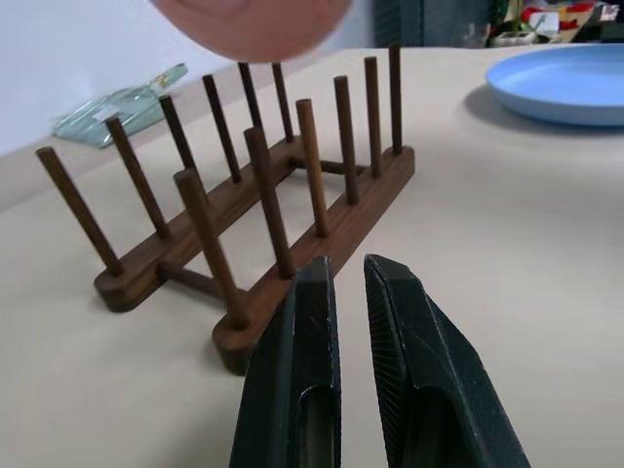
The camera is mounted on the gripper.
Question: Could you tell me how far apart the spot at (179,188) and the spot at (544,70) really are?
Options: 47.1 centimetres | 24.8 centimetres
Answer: 47.1 centimetres

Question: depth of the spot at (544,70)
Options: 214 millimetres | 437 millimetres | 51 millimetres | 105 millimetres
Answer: 437 millimetres

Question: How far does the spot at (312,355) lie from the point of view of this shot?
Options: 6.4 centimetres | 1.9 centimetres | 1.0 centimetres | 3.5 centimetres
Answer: 6.4 centimetres

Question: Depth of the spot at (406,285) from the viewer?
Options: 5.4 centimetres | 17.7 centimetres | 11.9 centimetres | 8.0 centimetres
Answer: 8.0 centimetres

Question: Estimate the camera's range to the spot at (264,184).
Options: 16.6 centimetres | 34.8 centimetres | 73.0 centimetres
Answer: 16.6 centimetres

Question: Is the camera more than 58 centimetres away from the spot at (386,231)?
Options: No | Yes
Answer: No

